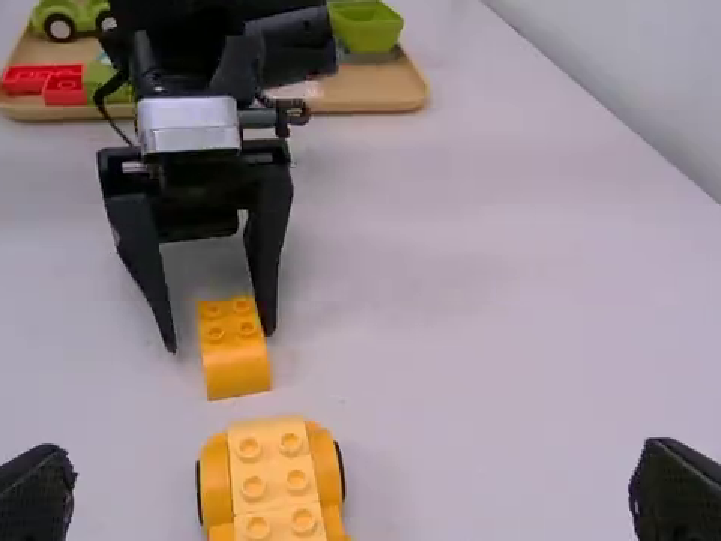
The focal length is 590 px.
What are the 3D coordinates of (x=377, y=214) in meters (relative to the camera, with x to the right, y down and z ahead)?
(0.012, -0.040, 0.419)

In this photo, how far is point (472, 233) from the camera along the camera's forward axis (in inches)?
16.25

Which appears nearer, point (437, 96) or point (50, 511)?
point (50, 511)

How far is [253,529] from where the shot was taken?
0.207m

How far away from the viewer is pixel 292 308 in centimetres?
34.4

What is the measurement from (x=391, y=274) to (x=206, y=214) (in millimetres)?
119

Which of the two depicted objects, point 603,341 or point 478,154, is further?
point 478,154

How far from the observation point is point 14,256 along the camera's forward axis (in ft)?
1.163

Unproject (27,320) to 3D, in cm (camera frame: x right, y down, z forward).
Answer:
(-18.2, 2.8, 31.9)

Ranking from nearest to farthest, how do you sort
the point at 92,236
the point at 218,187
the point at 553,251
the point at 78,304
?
the point at 218,187 < the point at 78,304 < the point at 92,236 < the point at 553,251

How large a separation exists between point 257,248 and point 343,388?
3.36 inches

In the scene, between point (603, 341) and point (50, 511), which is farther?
point (603, 341)

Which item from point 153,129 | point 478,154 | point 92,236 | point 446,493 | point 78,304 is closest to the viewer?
point 153,129

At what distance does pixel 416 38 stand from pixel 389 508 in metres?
0.569

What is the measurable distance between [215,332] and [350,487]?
100mm

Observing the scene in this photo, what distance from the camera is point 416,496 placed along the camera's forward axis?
0.870 feet

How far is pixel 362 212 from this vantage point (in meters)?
0.419

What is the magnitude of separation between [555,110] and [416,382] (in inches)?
14.70

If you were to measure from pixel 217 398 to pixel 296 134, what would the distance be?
0.268 m

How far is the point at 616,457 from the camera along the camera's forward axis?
0.290 m

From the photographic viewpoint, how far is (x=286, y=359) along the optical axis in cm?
31.6

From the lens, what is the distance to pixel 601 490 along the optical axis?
0.276 m

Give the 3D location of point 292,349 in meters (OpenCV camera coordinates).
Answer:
(-0.037, 0.043, 0.321)
